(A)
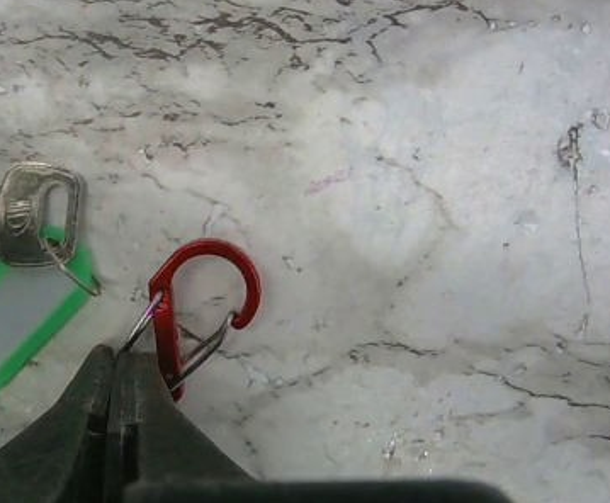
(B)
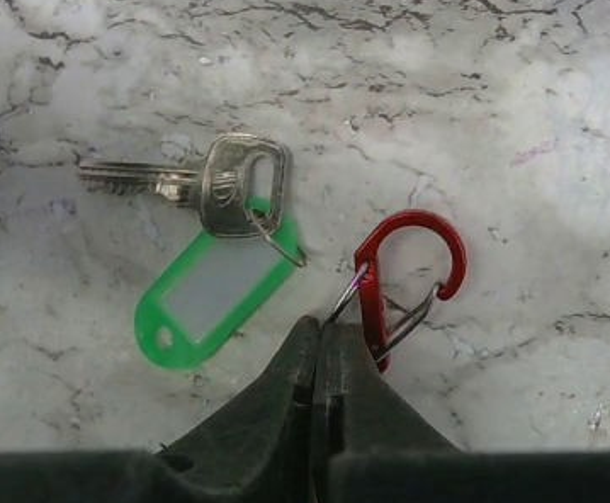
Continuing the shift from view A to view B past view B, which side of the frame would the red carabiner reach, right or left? right
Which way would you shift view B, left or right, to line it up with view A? left
